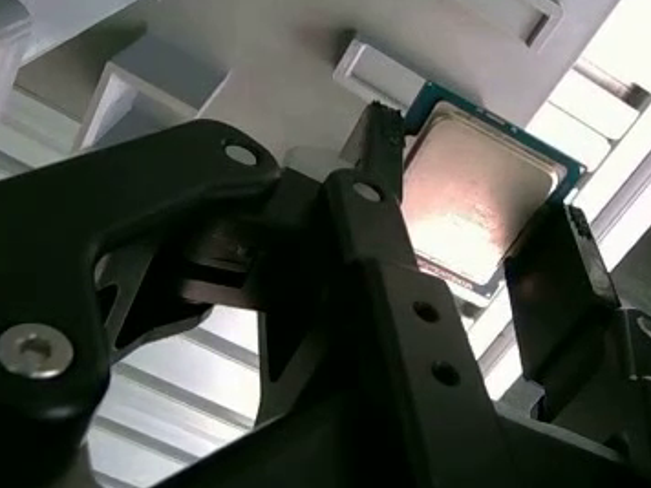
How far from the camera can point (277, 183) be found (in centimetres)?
11.2

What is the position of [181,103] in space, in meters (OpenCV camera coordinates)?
(-0.047, -0.047, 0.247)

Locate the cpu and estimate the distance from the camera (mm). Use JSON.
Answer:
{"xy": [476, 192], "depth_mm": 148}

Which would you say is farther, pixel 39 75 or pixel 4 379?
pixel 39 75

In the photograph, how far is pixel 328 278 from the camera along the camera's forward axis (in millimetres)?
99

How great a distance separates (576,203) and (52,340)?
262 mm

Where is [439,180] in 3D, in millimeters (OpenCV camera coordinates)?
(24, -13, 147)

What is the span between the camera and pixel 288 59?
0.275 m

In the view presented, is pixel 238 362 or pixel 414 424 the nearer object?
pixel 414 424

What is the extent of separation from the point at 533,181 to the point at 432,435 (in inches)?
3.42

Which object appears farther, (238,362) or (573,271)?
(238,362)

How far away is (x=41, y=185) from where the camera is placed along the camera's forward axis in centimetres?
8.9

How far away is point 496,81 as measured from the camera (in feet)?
0.878

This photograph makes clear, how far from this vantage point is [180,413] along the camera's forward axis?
383mm

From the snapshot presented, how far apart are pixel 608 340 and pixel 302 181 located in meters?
0.056

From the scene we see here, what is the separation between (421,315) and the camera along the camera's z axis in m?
0.090

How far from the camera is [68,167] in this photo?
94 mm

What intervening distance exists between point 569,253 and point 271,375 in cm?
6.3
